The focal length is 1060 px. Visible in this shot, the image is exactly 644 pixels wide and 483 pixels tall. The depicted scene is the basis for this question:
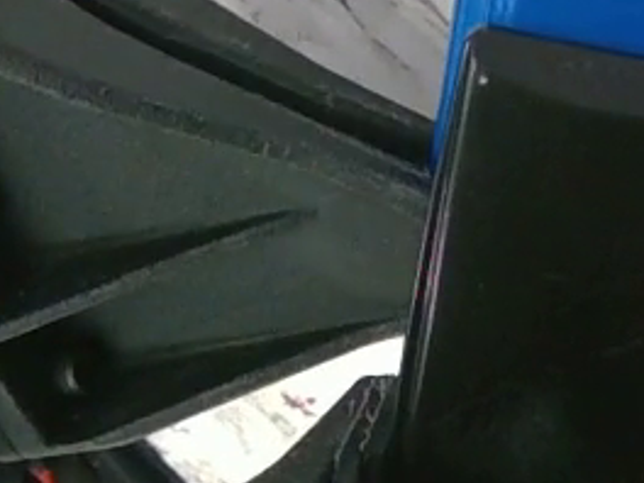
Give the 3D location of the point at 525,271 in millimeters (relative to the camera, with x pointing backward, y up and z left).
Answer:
(-107, -3, -21)

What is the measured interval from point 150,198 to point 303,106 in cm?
2.5

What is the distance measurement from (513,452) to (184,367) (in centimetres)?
7.3

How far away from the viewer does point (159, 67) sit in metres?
0.148

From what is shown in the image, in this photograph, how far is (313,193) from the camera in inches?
6.11

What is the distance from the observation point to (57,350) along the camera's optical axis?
0.563 feet

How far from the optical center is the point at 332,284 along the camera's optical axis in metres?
0.164

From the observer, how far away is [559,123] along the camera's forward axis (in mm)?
102

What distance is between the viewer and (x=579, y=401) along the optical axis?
0.109 meters

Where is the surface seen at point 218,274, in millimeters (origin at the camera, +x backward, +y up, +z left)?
(-166, -5, 15)

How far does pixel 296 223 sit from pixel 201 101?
0.074 feet

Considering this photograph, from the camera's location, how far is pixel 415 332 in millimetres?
114

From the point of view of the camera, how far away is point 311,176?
15.4 cm

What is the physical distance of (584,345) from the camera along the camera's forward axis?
108 millimetres

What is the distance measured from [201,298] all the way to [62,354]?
2.3cm

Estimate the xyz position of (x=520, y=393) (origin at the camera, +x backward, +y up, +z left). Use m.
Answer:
(-0.110, -0.016, -0.021)
